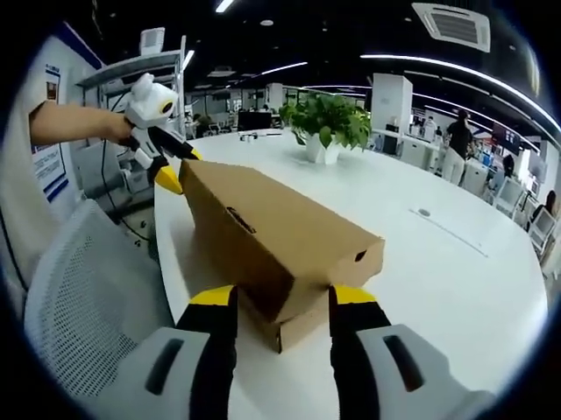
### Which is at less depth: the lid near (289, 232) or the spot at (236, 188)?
the lid near (289, 232)

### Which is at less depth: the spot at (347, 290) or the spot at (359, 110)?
the spot at (347, 290)

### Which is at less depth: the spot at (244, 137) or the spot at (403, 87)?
the spot at (244, 137)

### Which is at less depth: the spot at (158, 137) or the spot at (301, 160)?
the spot at (158, 137)

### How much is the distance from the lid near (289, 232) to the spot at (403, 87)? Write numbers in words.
five hundred ninety-one centimetres

